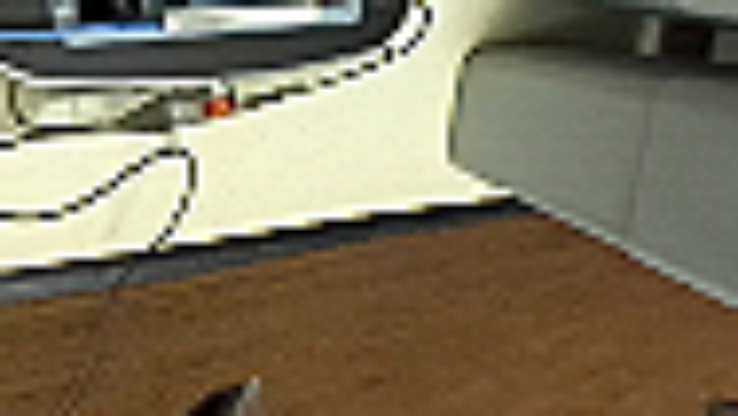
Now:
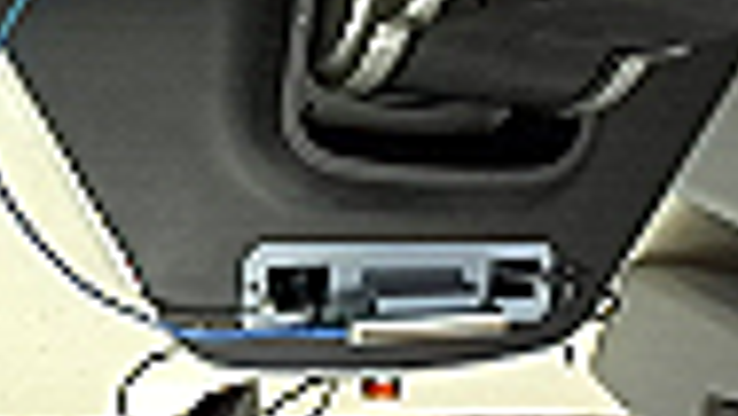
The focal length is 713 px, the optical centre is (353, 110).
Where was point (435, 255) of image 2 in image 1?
out of view
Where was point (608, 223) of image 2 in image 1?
out of view
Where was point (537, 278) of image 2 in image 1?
out of view
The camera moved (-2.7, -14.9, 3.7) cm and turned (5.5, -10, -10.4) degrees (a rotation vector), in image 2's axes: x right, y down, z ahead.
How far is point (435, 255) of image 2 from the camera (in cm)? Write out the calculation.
In image 1: out of view, so can't triangulate
Estimated depth ≈ 45.6 cm
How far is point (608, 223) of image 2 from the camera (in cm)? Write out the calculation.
In image 1: out of view, so can't triangulate
Estimated depth ≈ 51.6 cm
